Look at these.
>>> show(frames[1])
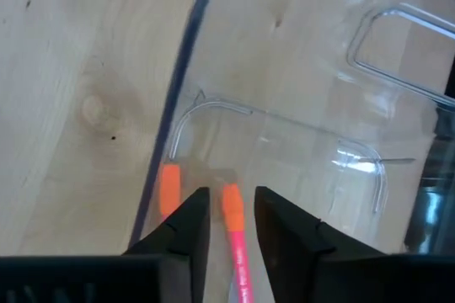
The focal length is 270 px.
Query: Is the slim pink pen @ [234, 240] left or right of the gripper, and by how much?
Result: Right 6mm.
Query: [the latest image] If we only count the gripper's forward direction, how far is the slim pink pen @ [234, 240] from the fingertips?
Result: 33mm.
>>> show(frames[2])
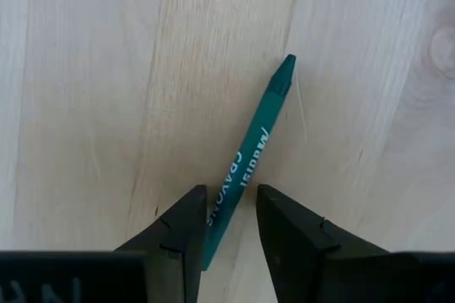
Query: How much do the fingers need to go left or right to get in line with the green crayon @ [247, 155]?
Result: Right 5mm.
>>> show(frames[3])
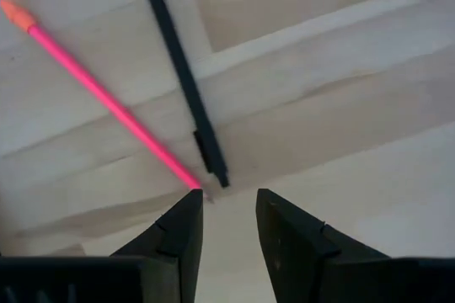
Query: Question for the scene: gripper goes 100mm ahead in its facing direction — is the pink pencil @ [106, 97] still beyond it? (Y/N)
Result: N.
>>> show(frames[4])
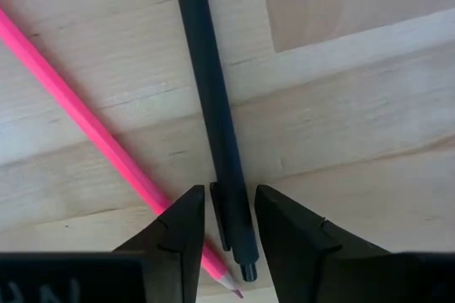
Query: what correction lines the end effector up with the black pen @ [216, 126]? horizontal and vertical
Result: Left 6mm and up 32mm.
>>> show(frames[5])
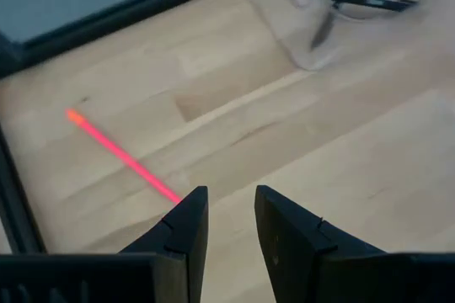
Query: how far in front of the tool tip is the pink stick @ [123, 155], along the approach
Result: 185mm.
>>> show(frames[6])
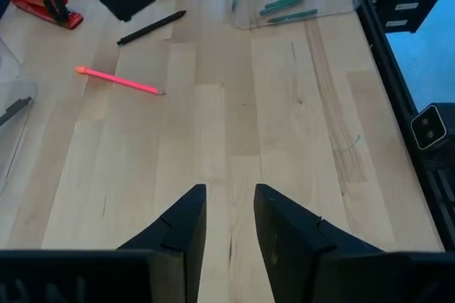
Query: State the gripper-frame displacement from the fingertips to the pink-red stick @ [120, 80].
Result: Left 155mm, up 16mm and forward 376mm.
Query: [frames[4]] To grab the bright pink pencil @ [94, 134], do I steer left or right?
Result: Left.
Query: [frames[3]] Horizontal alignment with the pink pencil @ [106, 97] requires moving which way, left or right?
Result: Left.
